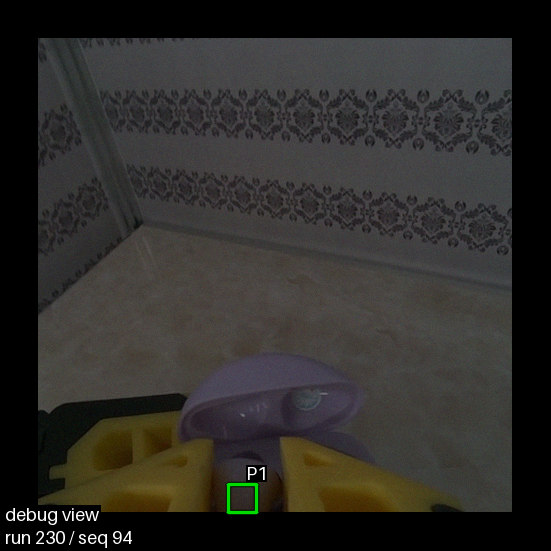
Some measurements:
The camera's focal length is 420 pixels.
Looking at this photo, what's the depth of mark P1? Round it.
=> 8 cm.
